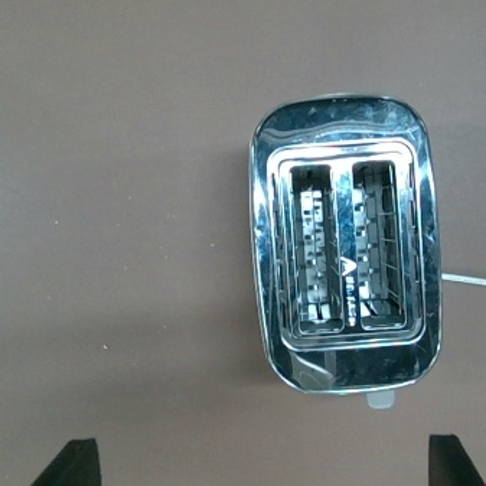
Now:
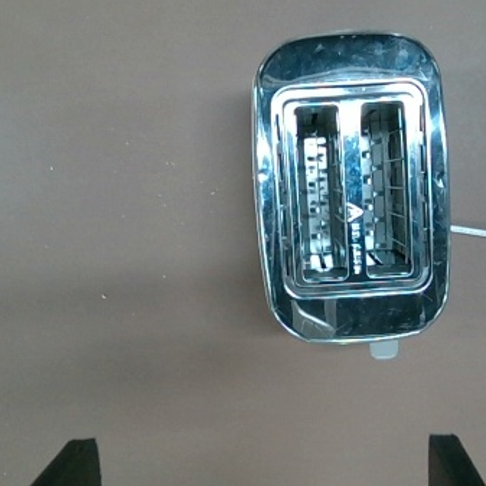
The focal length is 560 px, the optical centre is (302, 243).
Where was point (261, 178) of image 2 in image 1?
[258, 233]
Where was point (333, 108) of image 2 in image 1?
[327, 167]
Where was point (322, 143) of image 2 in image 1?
[318, 197]
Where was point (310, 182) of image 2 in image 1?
[307, 234]
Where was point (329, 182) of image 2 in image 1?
[325, 234]
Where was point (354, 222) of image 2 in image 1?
[348, 276]
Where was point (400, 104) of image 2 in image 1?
[390, 162]
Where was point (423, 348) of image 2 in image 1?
[419, 397]
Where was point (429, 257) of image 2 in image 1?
[421, 309]
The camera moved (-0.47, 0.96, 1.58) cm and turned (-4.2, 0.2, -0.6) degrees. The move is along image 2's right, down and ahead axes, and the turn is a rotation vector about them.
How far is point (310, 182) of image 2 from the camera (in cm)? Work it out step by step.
In image 1: (307, 234)
Lens distortion: small
Corrected for the turn = (307, 234) rotated by (4.2, -0.2, 0.6) degrees = (305, 193)
Disparity in y = 193 - 182 = 11 px
Pixels from centre = 193 - 243 = -50 px
Depth = (focal length * move down - pixels from centre * move ahead) / disparity = (560 * 0.96 - (-50) * 1.58) / 11 = (537.6 - (-79)) / 11 = 616.6 / 11 = 56.1 cm
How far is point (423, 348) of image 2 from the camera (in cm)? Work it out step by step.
In image 1: (419, 397)
Lens distortion: small
Corrected for the turn = (419, 397) rotated by (4.2, -0.2, 0.6) degrees = (414, 355)
Disparity in x = 414 - 423 = -9 px, too small to triangulate
Depth ~ 64.5 cm
